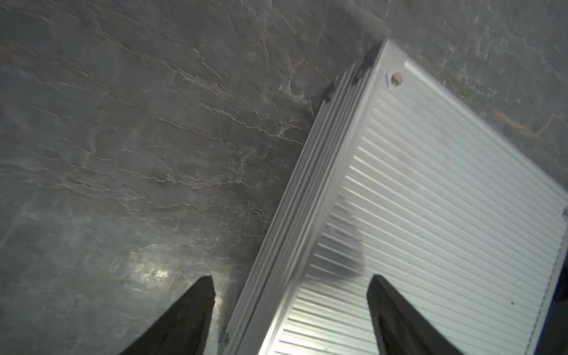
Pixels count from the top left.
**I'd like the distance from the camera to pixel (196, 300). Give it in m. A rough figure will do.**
Depth: 0.07 m.

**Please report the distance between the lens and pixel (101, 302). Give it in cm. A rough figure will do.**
It's about 13 cm away.

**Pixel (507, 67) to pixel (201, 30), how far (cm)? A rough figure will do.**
approx 31 cm

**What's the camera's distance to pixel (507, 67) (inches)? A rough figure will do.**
Its depth is about 9 in.

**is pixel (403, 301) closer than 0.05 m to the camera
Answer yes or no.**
no

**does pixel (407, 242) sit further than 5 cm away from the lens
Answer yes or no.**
yes

